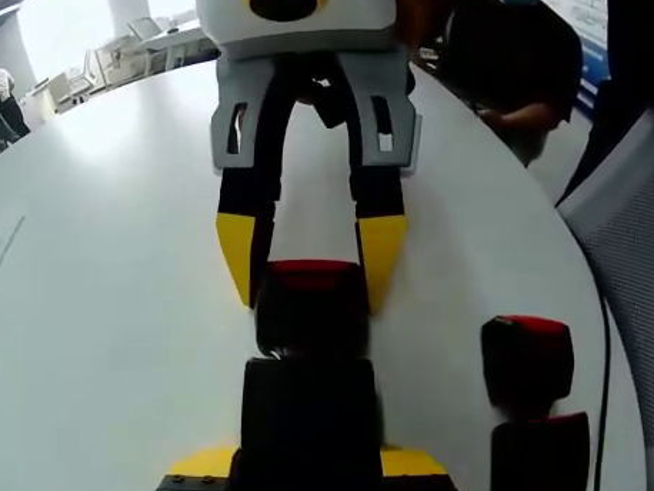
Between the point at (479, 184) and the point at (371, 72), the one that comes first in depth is the point at (371, 72).
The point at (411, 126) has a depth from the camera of 4.9 inches.
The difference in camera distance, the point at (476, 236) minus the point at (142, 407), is 3.4 inches.
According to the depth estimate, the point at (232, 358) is 5.4 inches from the camera.
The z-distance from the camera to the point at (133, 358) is 5.2 inches.
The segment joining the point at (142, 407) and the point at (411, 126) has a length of 7.4 inches.
